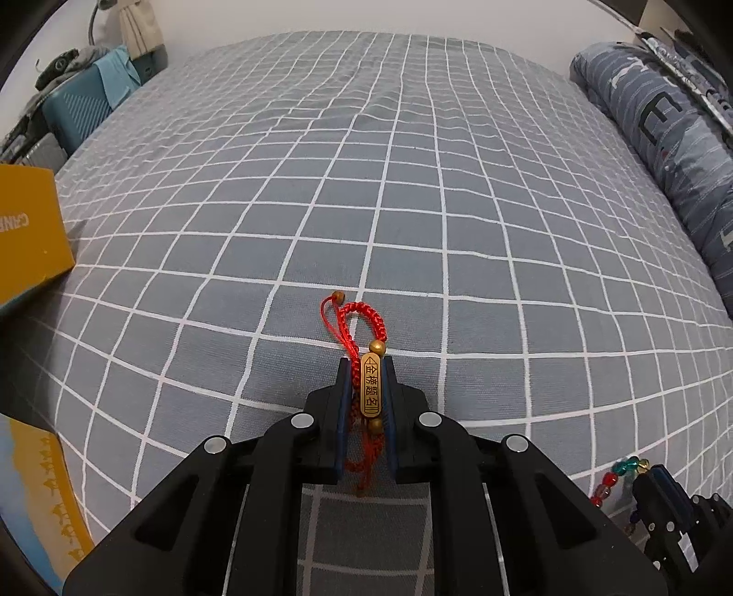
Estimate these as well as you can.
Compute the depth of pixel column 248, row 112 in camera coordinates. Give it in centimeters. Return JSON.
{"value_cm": 32.8}
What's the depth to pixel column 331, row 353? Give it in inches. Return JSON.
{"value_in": 5.5}
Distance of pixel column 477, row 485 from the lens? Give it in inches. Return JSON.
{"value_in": 1.9}
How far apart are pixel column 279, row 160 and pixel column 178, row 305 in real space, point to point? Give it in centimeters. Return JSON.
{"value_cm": 17.2}
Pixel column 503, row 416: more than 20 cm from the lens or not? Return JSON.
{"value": false}
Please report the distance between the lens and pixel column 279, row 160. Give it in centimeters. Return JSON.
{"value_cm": 24.3}
